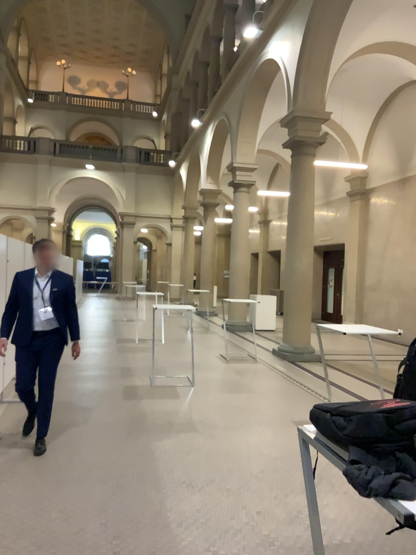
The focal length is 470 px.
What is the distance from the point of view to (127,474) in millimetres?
3572

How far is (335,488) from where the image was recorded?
354cm

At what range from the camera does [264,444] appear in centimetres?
427

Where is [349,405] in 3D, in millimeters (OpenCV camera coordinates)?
(410, 387, 1346)

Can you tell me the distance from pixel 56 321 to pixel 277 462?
223 cm

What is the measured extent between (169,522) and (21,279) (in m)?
2.36

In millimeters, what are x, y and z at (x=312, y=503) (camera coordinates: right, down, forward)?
(469, 1035, 2082)

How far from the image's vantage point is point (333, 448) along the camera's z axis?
1.28 m

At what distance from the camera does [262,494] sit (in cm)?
333

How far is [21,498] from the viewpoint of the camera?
10.4ft

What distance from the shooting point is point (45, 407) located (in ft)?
13.4

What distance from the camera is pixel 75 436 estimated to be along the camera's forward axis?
432 centimetres

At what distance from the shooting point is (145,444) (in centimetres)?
419

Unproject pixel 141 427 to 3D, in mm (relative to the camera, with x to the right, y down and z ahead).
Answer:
(-657, 1541, 4609)
